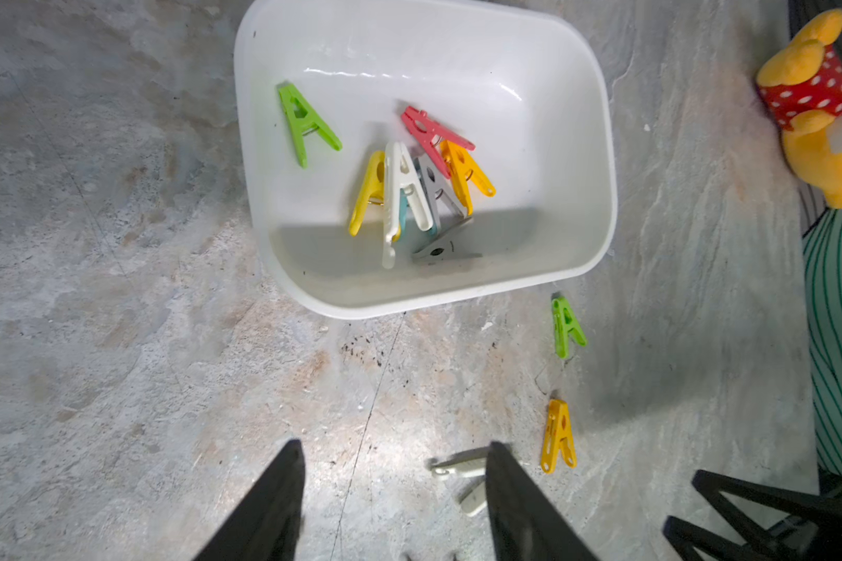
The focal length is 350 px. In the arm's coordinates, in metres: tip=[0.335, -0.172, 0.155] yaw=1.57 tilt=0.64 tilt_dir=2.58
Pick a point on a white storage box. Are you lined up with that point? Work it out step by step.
White storage box: at (249, 72)
Spot straight below the gripper: (312, 349)
Gap right in the picture ≈ -0.042 m
Gap up in the picture ≈ 0.138 m
Picture right, in the arm's axes = (cos(yaw), sin(yaw)) = (cos(1.57), sin(1.57)) = (0.001, 1.000)
Picture up, in the arm's axes = (-sin(yaw), cos(yaw)) = (-1.000, 0.001)
Move = gap right · picture right + gap up · picture up = -0.042 · (0.001, 1.000) + 0.138 · (-1.000, 0.001) = (-0.138, -0.042) m
Goal = tip + move = (0.335, -0.172) + (-0.138, -0.042) = (0.197, -0.214) m
Length of the move = √((-0.138)² + (-0.042)²) = 0.144 m
Lined up (within 0.02 m)? 0.144 ≥ 0.02, so no
